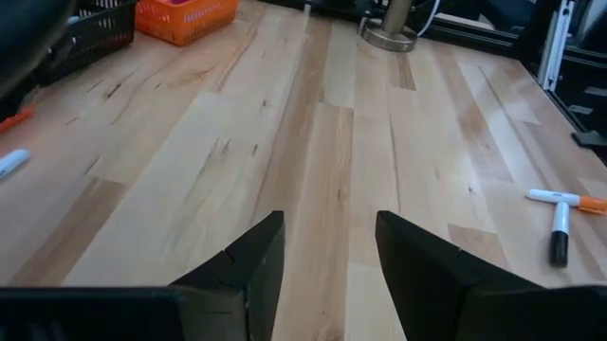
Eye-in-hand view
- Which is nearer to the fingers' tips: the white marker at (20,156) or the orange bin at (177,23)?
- The white marker is the closer one.
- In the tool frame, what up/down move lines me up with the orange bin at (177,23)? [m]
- The up/down offset of the orange bin at (177,23) from the tool axis, in the gripper's own frame, is 0.102 m up.
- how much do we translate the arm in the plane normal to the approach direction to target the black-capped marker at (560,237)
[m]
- 0.211 m to the right and 0.087 m down, then it's aligned.
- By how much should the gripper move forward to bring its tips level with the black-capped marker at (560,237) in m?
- About 0.134 m along the axis.
